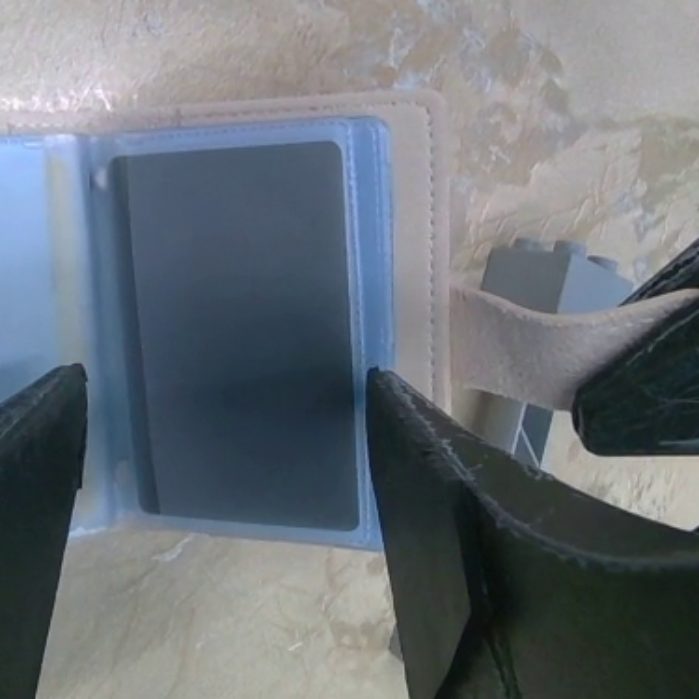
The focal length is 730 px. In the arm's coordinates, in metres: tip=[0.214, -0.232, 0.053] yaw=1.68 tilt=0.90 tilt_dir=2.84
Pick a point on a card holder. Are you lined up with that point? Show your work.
Card holder: pixel (207, 267)
Spot straight below the gripper: (195, 372)
Gap right in the image ≈ 0.002 m
Gap up in the image ≈ 0.024 m
Image right, in the arm's axes = (cos(yaw), sin(yaw)) = (cos(1.68), sin(1.68)) = (-0.109, 0.994)
Image up, in the arm's axes = (-sin(yaw), cos(yaw)) = (-0.994, -0.109)
Move = gap right × image right + gap up × image up = 0.002 × (-0.109, 0.994) + 0.024 × (-0.994, -0.109) = (-0.024, -0.001) m
Goal = tip + move = (0.214, -0.232) + (-0.024, -0.001) = (0.190, -0.233) m
Length of the move = √((-0.024)² + (-0.001)²) = 0.024 m
Lined up (within 0.02 m)? 0.024 ≥ 0.02, so no
